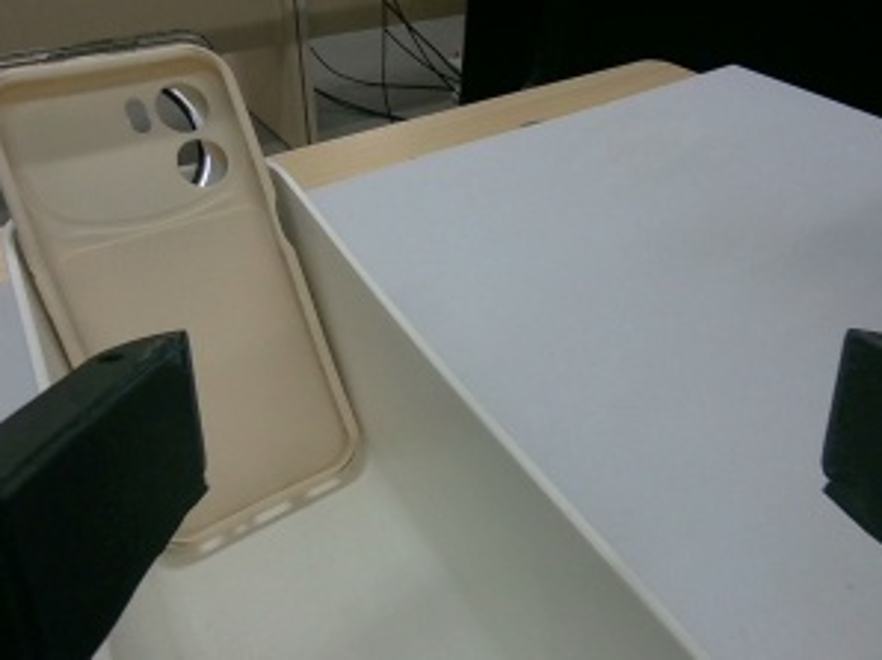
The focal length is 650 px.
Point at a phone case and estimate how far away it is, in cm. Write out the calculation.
Pixel: (119, 134)
Endpoints: (87, 46), (254, 527)
Size in pixels = sqrt((254 - 87)^2 + (527 - 46)^2) = 509 px
Actual size ≈ 18.0 cm
Depth = focal length * actual size / size in pixels = 650 * 18.0 / 509 = 23.0 cm
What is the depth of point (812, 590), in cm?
23.3
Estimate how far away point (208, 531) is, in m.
0.232
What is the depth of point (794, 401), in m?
0.305
